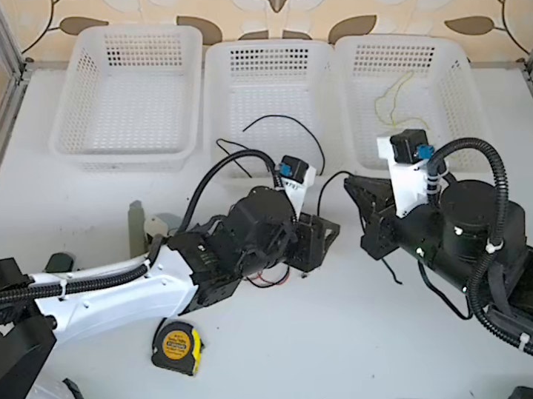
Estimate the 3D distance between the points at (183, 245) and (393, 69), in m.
0.71
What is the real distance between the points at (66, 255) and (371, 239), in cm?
56.4
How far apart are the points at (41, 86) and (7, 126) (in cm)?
11.8
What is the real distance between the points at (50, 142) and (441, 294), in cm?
69.3
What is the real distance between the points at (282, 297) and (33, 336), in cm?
52.9
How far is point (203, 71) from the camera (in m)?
1.08
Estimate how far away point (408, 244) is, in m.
0.58
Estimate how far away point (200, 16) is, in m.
1.17
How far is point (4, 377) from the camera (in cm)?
42.2
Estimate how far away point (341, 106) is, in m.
1.02
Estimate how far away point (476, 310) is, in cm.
51.4
